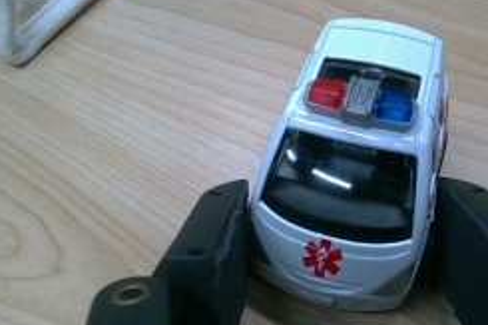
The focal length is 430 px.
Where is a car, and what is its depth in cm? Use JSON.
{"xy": [343, 196], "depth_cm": 8.4}
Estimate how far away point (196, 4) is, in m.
0.17
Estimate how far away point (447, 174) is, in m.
0.12
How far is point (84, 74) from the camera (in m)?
0.15
